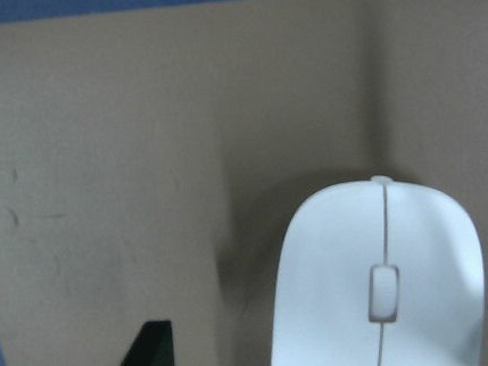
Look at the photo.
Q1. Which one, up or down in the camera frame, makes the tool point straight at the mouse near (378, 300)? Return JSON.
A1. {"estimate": "up"}

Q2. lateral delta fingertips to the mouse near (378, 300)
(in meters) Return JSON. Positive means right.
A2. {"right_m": 0.014}

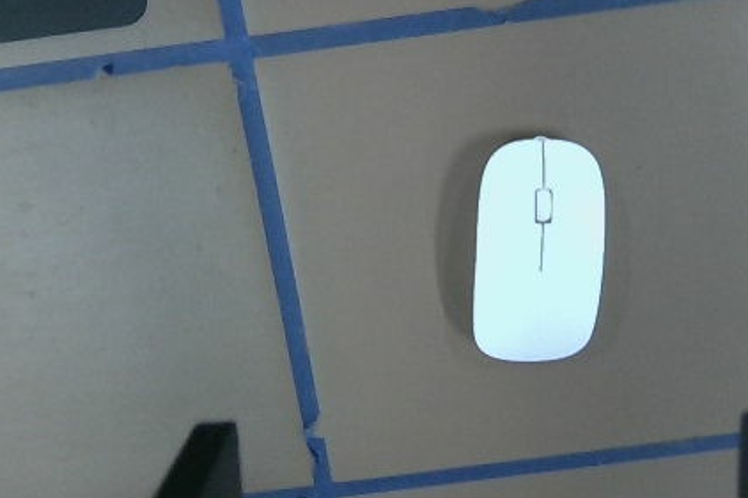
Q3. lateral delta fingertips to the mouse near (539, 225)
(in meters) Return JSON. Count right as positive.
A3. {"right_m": 0.041}

